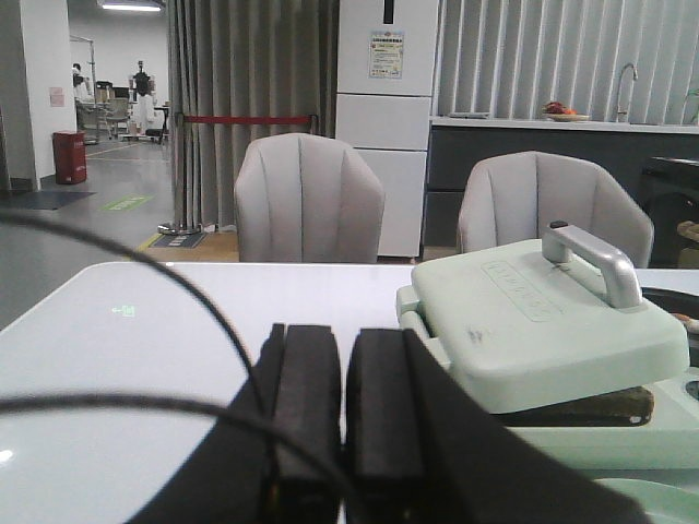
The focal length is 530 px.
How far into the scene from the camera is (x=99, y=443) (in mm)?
439

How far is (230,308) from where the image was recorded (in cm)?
71.7

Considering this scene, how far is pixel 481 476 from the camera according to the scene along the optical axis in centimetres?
6.5

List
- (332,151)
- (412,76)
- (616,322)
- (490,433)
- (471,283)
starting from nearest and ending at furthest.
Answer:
(490,433) → (616,322) → (471,283) → (332,151) → (412,76)

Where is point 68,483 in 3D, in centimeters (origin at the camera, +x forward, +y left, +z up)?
(39.4, 20.6, -17.9)

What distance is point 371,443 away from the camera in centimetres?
8.2

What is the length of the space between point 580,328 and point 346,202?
1.39 m

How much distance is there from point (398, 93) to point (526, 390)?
118.68 inches

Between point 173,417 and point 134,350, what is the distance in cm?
14.9

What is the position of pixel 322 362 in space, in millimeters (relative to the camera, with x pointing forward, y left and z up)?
(100, 5, -23)

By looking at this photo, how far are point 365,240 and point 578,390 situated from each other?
1395mm

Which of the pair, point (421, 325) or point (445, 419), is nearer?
point (445, 419)

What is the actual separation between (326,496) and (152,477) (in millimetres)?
387

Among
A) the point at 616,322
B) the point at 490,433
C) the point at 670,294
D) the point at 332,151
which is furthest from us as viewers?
the point at 332,151

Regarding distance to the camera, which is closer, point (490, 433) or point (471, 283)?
point (490, 433)

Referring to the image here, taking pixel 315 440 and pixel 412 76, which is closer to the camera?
pixel 315 440

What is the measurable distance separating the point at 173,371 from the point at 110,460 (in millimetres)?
138

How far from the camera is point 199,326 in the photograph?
2.168ft

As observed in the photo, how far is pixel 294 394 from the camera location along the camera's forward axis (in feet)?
0.29

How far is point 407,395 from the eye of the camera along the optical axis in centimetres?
9.4

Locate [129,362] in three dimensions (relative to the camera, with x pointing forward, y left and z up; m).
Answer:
(0.568, 0.233, -0.132)

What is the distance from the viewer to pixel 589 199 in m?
1.40

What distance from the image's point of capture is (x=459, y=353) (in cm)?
40.6
